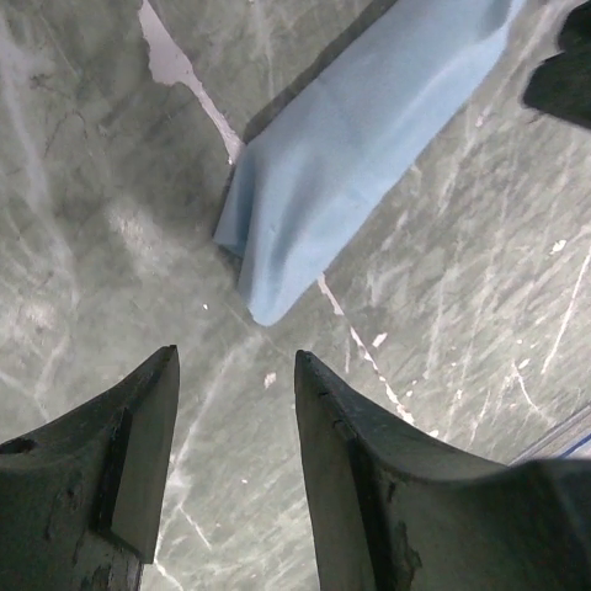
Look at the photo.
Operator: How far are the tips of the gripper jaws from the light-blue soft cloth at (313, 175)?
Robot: 6.2 centimetres.
